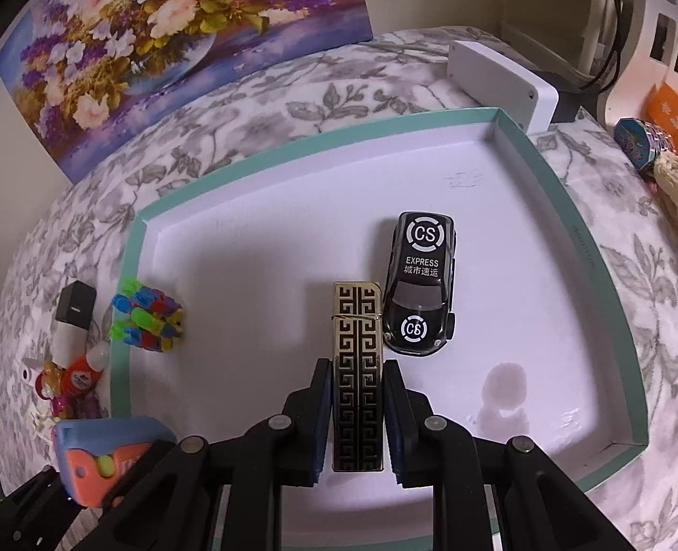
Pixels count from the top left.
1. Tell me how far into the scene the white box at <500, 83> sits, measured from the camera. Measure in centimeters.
Approximately 16.9 cm.
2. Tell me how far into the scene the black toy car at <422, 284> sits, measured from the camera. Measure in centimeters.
Approximately 12.2 cm.
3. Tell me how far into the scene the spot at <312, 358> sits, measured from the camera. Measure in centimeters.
Approximately 14.4 cm.
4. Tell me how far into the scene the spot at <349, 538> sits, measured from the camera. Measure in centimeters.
Approximately 10.0 cm.
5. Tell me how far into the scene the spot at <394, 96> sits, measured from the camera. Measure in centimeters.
Approximately 22.5 cm.
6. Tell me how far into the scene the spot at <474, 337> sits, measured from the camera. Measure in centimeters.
Approximately 13.1 cm.
